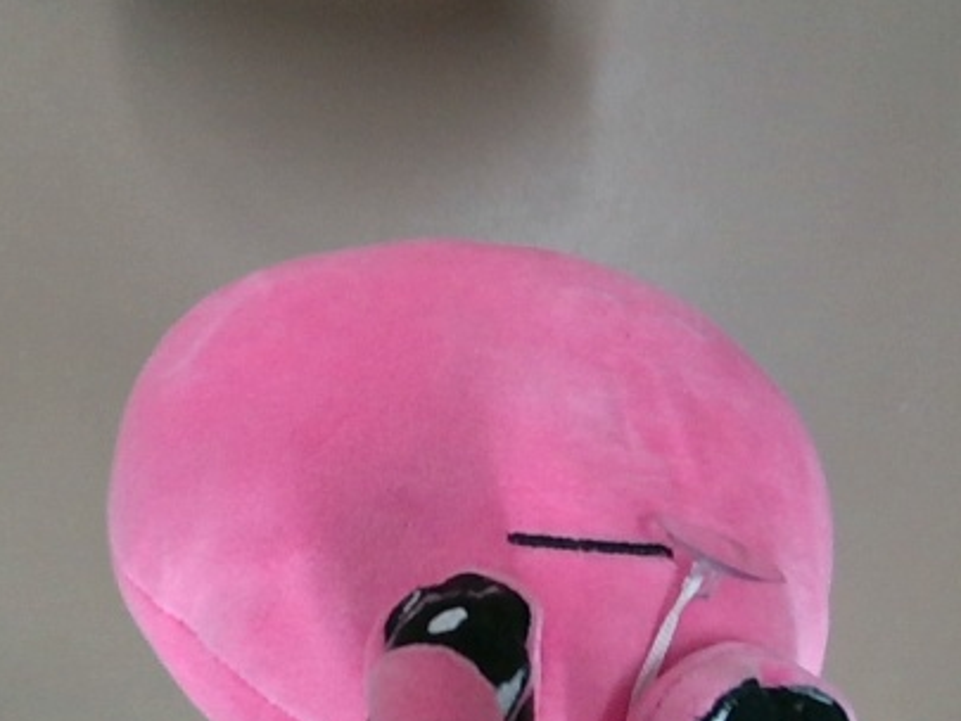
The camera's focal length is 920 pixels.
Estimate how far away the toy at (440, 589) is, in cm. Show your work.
True size ≈ 15.9 cm
Endpoints: (148, 637), (829, 526)
Size in pixels = sqrt((829 - 148)^2 + (637 - 526)^2) = 690 px
Distance from the camera = focal length * true size / size in pixels = 920 * 15.9 / 690 = 21.2 cm
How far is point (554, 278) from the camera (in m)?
0.26
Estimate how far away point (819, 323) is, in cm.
52.1
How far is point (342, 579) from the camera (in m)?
0.19
